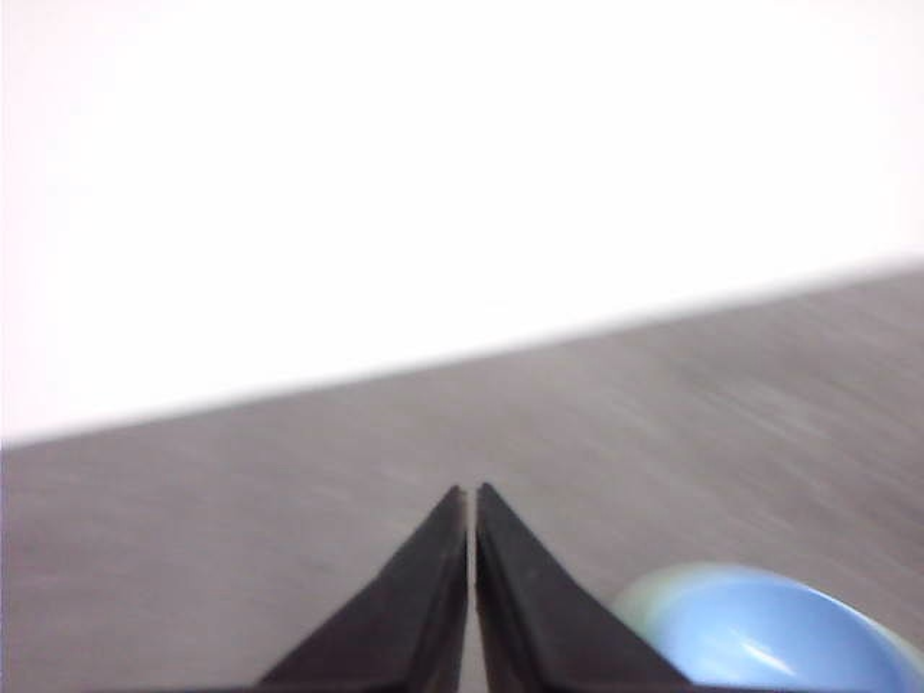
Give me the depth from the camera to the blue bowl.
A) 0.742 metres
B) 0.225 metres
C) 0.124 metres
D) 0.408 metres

D

